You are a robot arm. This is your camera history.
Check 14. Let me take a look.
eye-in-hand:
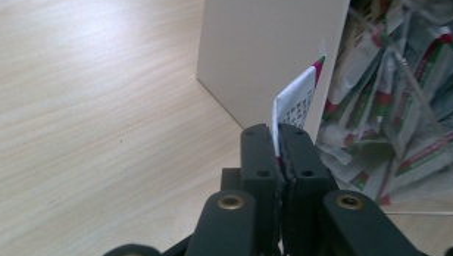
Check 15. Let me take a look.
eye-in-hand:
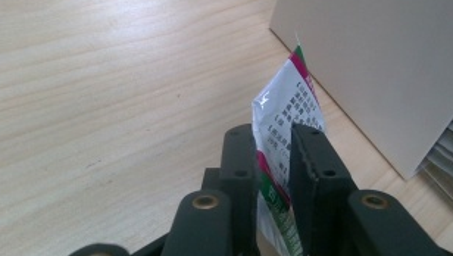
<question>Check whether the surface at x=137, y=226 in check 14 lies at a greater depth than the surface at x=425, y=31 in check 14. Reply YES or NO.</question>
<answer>YES</answer>
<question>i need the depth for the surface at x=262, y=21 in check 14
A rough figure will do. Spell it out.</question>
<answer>Eighteen centimetres</answer>
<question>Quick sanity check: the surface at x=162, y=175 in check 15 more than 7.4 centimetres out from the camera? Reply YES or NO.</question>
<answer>YES</answer>
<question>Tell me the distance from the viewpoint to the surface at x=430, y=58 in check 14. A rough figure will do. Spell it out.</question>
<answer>Sixteen centimetres</answer>
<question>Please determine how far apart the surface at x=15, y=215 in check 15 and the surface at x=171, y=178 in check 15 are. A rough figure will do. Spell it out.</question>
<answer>Six centimetres</answer>
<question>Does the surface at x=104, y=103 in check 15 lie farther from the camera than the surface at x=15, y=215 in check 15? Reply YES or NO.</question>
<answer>YES</answer>
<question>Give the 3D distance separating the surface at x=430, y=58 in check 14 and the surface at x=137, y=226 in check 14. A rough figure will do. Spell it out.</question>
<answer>Eighteen centimetres</answer>
